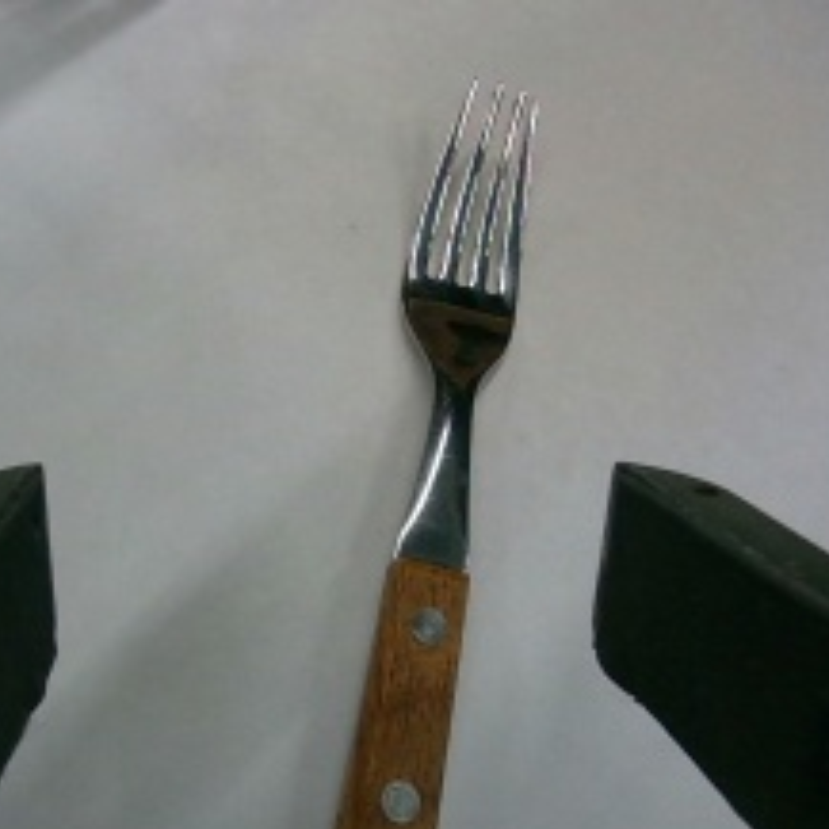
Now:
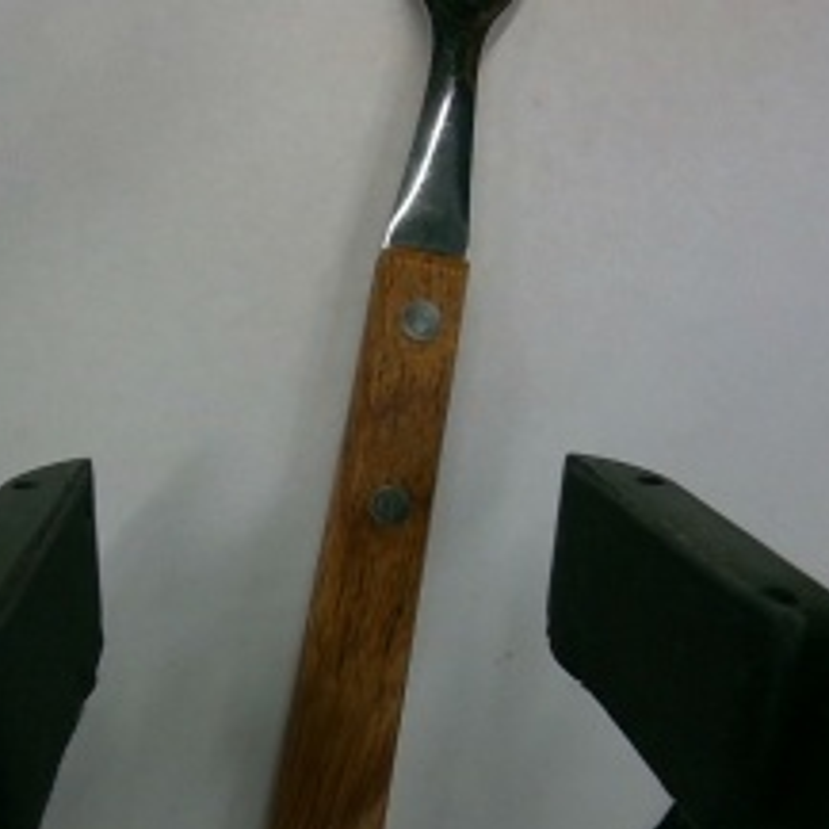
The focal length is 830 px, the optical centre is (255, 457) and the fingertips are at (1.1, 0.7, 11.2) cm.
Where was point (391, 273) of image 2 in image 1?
[401, 581]
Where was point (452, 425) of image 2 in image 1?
[455, 723]
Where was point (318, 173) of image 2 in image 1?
[335, 487]
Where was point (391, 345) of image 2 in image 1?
[402, 647]
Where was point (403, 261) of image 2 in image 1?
[411, 571]
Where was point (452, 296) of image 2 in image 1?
[455, 604]
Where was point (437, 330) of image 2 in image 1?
[442, 635]
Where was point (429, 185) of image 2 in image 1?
[432, 505]
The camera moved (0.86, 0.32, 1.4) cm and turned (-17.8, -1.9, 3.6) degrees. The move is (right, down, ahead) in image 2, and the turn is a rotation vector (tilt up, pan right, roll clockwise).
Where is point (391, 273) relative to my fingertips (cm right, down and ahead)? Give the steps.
Same point in image 1: (401, 581)
Lens distortion: small
With the camera's turn undone = (401, 581) rotated by (17.8, 1.9, -3.6) degrees = (430, 311)
Disparity in x = 430 - 391 = 39 px
Pixels from centre = 430 - 255 = 175 px
Depth = (focal length · move right - pixels from centre · move ahead) / disparity = (830 · 0.86 - 175 · 1.4) / 39 = (713.8 - 245) / 39 = 468.8 / 39 = 12.0 cm
Right of the camera = (x - centre x) · depth / focal length = (391 - 255) · 12.0 / 830 = 2.0 cm
Down from the camera = (y - centre y) · depth / focal length = (273 - 457) · 12.0 / 830 = -2.7 cm
Offset = (right, down, depth) - fingertips = (2.0, -2.7, 12.0) - (1.1, 0.7, 11.2) = (0.9, -3.4, 0.8) cm
Would the fingertips close on that exact spot? no
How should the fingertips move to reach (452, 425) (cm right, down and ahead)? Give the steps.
Same point in image 1: (455, 723)
Lens distortion: small
With the camera's turn undone = (455, 723) rotated by (17.8, 1.9, -3.6) degrees = (482, 445)
Disparity in x = 482 - 452 = 30 px
Pixels from centre = 482 - 255 = 227 px
Depth = (focal length · move right - pixels from centre · move ahead) / disparity = (830 · 0.86 - 227 · 1.4) / 30 = (713.8 - 317.8) / 30 = 396 / 30 = 13.2 cm
Right of the camera = (x - centre x) · depth / focal length = (452 - 255) · 13.2 / 830 = 3.1 cm
Down from the camera = (y - centre y) · depth / focal length = (425 - 457) · 13.2 / 830 = -0.5 cm
Offset = (right, down, depth) - fingertips = (3.1, -0.5, 13.2) - (1.1, 0.7, 11.2) = (2.0, -1.2, 2.0) cm
Would the fingertips close on that exact spot? no
